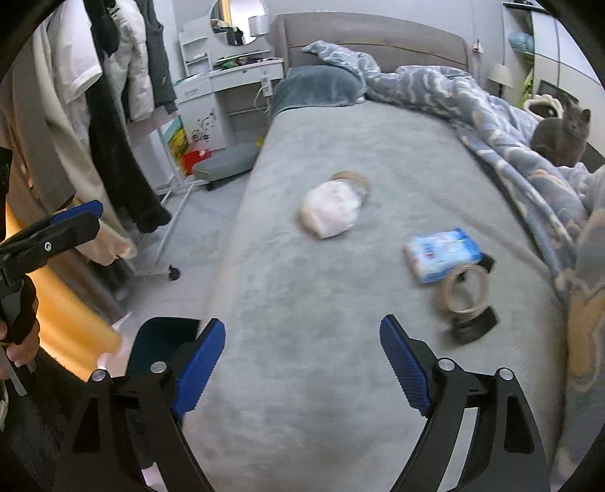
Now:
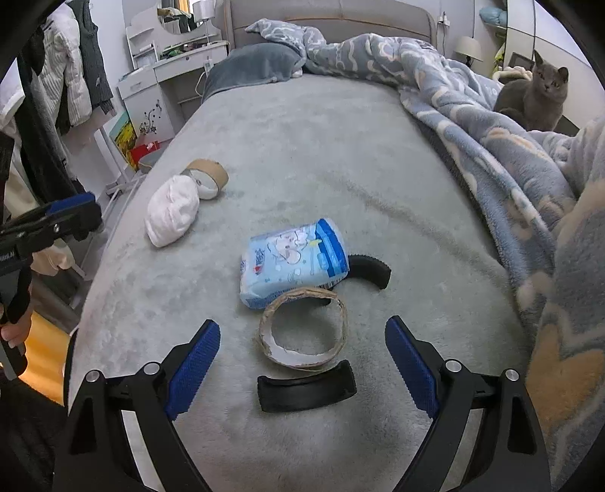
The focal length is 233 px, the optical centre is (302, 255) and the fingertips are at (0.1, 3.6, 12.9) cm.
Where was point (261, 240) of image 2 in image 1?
[423, 237]
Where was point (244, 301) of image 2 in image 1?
[425, 275]
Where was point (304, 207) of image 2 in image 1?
[431, 219]
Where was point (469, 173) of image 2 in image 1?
[521, 202]
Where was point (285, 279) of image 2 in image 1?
[453, 261]
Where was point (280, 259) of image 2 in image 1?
[444, 249]
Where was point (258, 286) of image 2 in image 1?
[437, 265]
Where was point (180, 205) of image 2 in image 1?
[353, 205]
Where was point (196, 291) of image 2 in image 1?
[376, 272]
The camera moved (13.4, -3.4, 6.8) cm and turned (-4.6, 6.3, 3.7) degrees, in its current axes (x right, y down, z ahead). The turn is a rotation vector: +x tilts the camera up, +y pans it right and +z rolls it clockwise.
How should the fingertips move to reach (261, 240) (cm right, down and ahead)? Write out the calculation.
Same point in image 1: (423, 237)
Lens distortion: too large to triangulate
Estimated depth ≈ 17.1 cm
Right of the camera = (x - centre x) × depth / focal length = (261 - 302) × 17.1 / 233 = -3.0 cm
Down from the camera = (y - centre y) × depth / focal length = (240 - 255) × 17.1 / 233 = -1.1 cm
Offset = (right, down, depth) - fingertips = (-3.0, -1.1, 17.1) - (0.1, 3.6, 12.9) = (-3.1, -4.7, 4.2) cm
Is that point where the fingertips would close? no
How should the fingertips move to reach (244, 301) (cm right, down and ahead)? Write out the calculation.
Same point in image 1: (425, 275)
Lens distortion: too large to triangulate
Estimated depth ≈ 14.9 cm
Right of the camera = (x - centre x) × depth / focal length = (244 - 302) × 14.9 / 233 = -3.7 cm
Down from the camera = (y - centre y) × depth / focal length = (301 - 255) × 14.9 / 233 = 2.9 cm
Offset = (right, down, depth) - fingertips = (-3.7, 2.9, 14.9) - (0.1, 3.6, 12.9) = (-3.8, -0.7, 2.0) cm
Is that point where the fingertips would close? no
